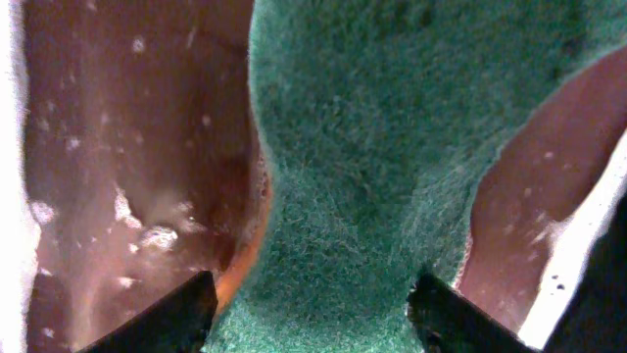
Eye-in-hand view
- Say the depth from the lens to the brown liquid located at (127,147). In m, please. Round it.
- 0.09 meters
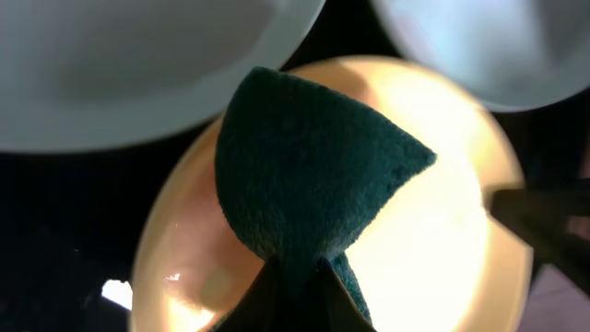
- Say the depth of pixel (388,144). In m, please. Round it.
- 0.09 meters
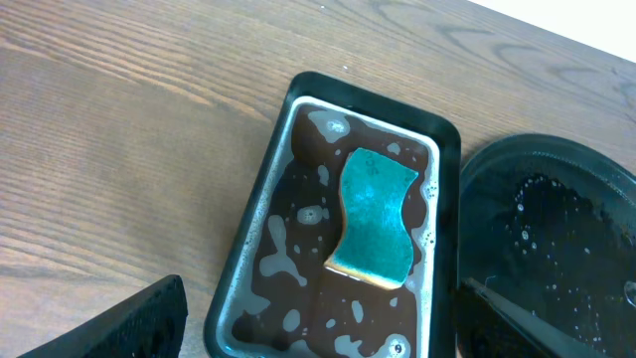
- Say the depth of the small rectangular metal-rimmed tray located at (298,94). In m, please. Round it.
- 0.34 meters
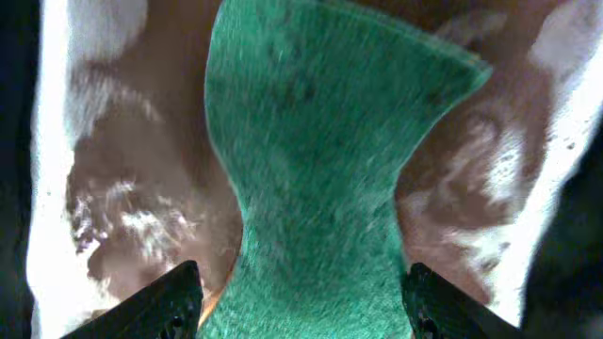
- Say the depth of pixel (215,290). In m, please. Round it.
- 0.11 meters
